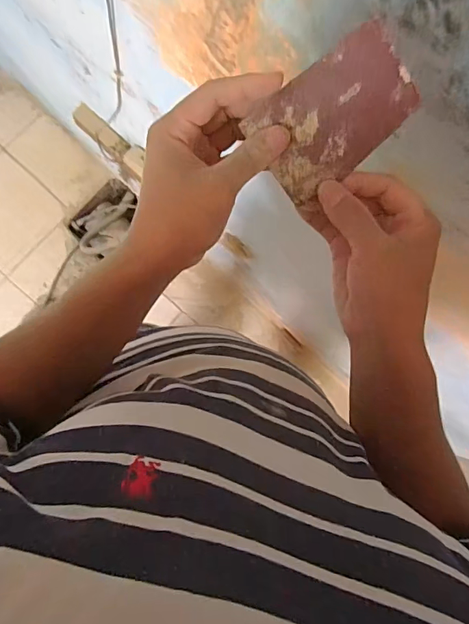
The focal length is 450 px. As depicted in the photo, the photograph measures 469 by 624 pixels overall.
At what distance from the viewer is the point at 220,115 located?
0.32 m

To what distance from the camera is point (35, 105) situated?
5.025ft

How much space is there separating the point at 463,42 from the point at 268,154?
0.663 feet

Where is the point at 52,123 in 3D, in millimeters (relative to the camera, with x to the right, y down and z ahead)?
(-622, -644, 1525)

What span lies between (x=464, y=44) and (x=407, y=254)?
7.31 inches

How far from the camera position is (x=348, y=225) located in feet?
1.04

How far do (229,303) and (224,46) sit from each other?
993mm

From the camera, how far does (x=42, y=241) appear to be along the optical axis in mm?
1486

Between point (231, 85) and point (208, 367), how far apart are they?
211mm

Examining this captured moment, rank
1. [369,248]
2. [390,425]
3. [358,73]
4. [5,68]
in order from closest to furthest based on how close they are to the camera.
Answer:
1. [358,73]
2. [369,248]
3. [390,425]
4. [5,68]

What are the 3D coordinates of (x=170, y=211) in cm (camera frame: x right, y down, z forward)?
(-4.3, -6.7, 30.3)

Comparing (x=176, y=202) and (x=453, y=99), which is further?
(x=453, y=99)

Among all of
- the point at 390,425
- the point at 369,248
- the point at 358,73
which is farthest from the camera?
the point at 390,425

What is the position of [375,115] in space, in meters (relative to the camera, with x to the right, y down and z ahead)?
(0.090, -0.125, 0.294)

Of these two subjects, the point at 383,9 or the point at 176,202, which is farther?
the point at 383,9

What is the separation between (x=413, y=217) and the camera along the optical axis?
31.9 cm

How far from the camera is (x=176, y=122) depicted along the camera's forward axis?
0.966 feet

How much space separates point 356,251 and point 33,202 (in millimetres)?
1443

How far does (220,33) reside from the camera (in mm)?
572

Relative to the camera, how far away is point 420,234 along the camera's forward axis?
32.2 centimetres

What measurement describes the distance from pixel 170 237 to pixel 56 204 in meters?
1.35

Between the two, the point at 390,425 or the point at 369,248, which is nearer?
the point at 369,248

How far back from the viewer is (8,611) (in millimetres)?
155
